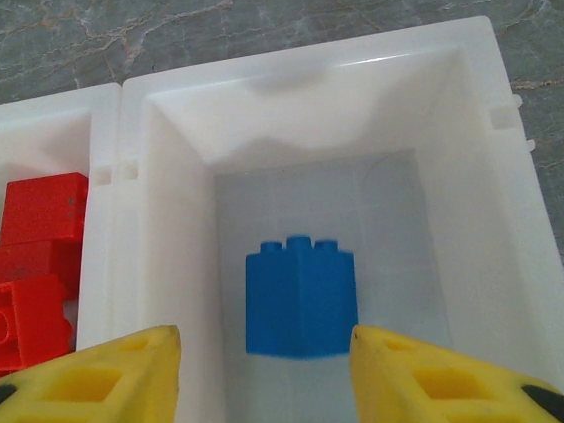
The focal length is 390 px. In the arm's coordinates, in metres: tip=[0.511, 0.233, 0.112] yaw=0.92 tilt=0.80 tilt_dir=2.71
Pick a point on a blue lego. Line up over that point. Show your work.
Blue lego: at (298, 299)
Going straight down, the gripper lands at: (294, 339)
Gap right in the image ≈ 0.003 m
Gap up in the image ≈ 0.013 m
Image right, in the arm's axes = (cos(yaw), sin(yaw)) = (cos(0.92), sin(0.92)) = (0.606, 0.796)
Image up, in the arm's axes = (-sin(yaw), cos(yaw)) = (-0.796, 0.606)
Move = gap right × image right + gap up × image up = 0.003 × (0.606, 0.796) + 0.013 × (-0.796, 0.606) = (-0.009, 0.010) m
Goal = tip + move = (0.511, 0.233) + (-0.009, 0.010) = (0.502, 0.243) m
Length of the move = √((-0.009)² + 0.010²) = 0.013 m
Lined up already (within 0.02 m)? 0.013 < 0.02, so yes
